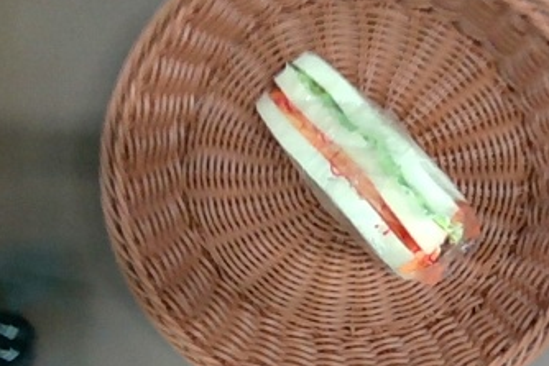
**Question:** How far back from the lens is the sandwich (m)?
**Answer:** Roughly 0.323 m.

**Question:** For my lab report, what is the width of the sandwich (m)?
**Answer:** Roughly 0.051 m.

